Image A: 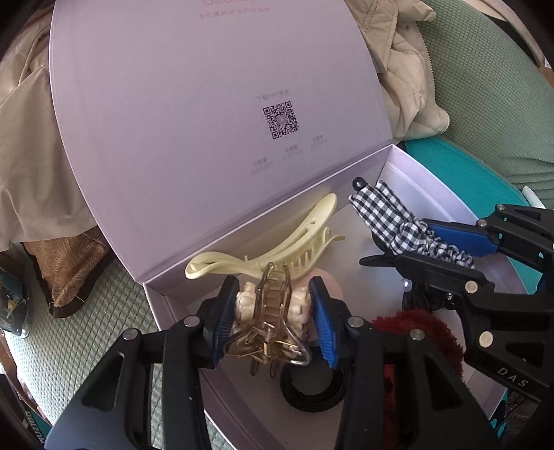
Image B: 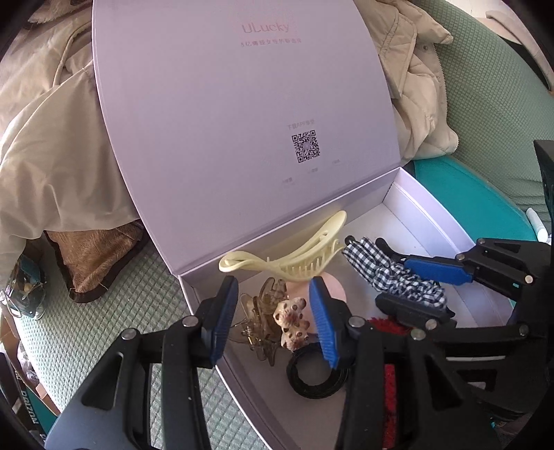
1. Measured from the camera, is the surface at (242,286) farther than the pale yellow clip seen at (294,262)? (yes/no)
Yes
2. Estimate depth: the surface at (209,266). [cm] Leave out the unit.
13.4
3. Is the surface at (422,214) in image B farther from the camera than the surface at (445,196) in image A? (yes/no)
Yes
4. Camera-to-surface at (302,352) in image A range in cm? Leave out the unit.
9.2
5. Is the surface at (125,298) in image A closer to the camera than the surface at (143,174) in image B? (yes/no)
No
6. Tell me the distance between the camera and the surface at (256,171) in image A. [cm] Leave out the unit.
11.2
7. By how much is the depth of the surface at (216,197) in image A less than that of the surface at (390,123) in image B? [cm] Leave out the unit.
5.7
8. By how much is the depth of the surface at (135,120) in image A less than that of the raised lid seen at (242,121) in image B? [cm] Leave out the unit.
3.8
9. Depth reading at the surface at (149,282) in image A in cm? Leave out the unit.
9.9
